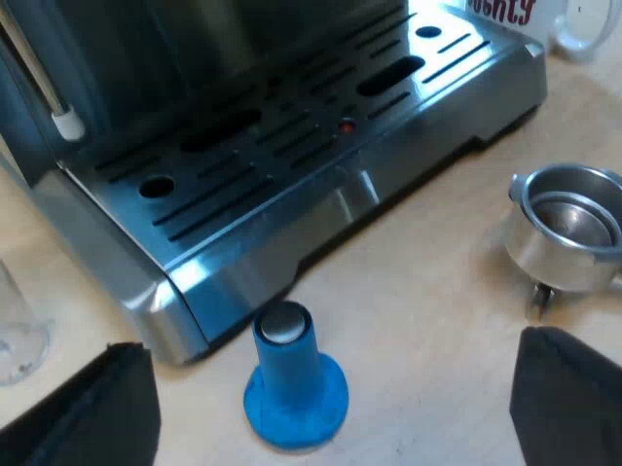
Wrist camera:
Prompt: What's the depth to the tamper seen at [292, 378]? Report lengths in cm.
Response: approximately 25.0 cm

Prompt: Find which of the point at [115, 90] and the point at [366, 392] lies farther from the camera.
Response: the point at [115, 90]

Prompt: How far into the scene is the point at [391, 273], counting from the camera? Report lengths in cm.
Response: approximately 34.5 cm

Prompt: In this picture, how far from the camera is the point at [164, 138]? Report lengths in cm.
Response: approximately 35.7 cm

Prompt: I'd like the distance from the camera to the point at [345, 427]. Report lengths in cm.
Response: approximately 28.2 cm

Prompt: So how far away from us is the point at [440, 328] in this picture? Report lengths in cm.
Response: approximately 31.7 cm

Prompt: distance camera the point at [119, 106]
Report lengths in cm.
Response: approximately 35.4 cm

